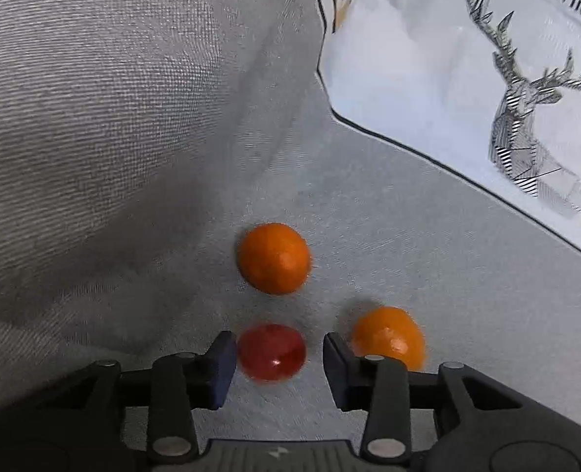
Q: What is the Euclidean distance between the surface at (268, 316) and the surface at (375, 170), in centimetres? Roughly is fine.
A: Around 13 cm.
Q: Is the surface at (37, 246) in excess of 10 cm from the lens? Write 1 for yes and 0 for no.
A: 0
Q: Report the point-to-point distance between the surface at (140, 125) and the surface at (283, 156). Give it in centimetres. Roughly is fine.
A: Around 14 cm.
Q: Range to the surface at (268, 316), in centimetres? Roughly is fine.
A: Around 20 cm.
